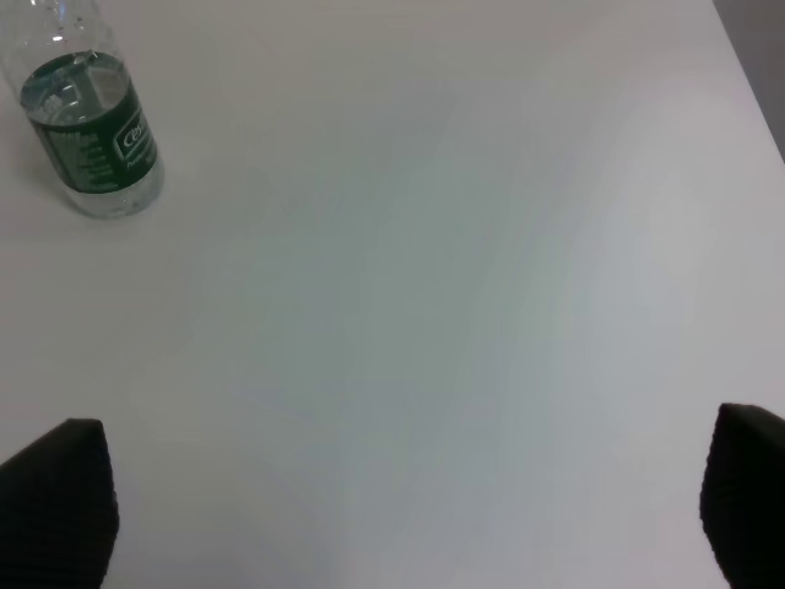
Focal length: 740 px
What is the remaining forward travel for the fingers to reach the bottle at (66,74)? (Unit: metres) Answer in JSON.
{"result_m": 0.289}
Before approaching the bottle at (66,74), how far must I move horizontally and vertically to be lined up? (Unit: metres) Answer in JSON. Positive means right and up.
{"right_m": -0.165, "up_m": 0.035}
